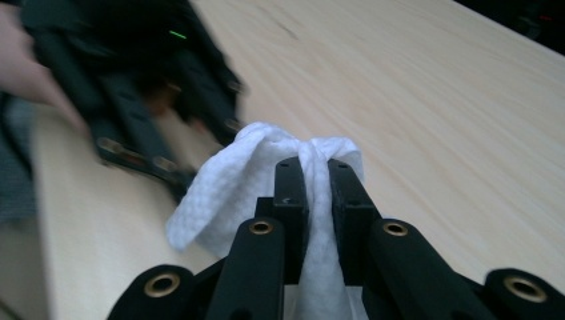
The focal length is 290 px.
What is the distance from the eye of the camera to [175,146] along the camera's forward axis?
0.216 meters

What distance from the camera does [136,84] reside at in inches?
5.81

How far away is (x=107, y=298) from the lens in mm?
146

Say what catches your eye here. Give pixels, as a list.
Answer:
- white wet wipe (233,187)

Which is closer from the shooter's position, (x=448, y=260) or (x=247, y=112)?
(x=448, y=260)

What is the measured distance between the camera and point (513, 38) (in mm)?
419

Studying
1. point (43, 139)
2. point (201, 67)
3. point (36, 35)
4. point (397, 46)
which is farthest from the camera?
point (397, 46)

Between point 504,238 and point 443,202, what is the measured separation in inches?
1.71

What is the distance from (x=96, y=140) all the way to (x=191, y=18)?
0.256 feet

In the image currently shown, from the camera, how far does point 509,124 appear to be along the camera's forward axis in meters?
0.280

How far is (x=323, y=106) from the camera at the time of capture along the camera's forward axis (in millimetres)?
266

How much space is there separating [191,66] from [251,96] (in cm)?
12.0

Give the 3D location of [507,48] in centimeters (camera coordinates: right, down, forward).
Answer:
(30.6, -15.1, 39.2)

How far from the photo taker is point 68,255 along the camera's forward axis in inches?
6.19

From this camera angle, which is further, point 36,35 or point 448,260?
point 448,260

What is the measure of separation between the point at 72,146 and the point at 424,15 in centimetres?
47.9

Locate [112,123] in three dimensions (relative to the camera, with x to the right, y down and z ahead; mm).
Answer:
(-73, -16, 125)

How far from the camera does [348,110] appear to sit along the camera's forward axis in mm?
267
